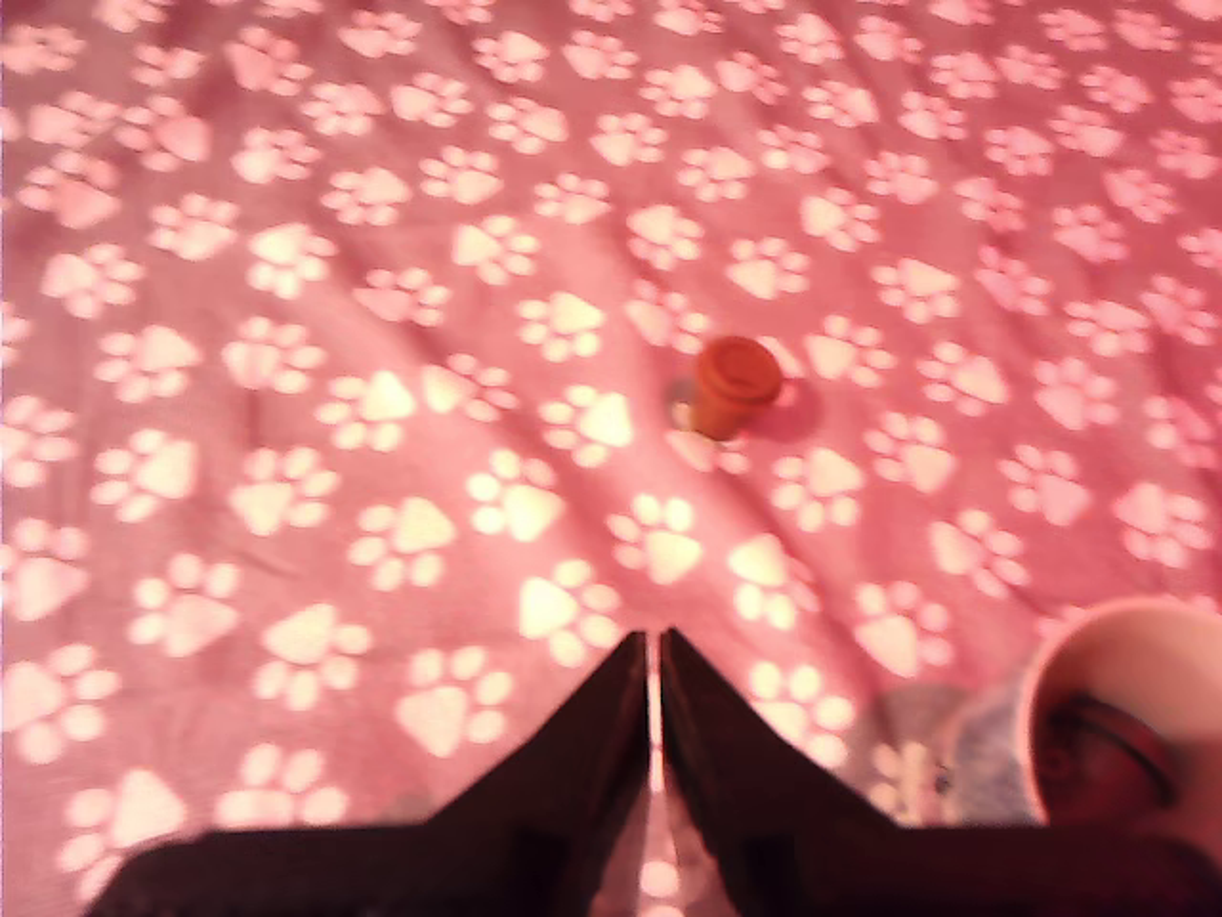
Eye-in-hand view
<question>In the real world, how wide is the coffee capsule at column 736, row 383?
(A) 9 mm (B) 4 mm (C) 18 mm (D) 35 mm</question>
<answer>D</answer>
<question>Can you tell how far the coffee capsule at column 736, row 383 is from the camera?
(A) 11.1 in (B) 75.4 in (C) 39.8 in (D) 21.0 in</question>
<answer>A</answer>
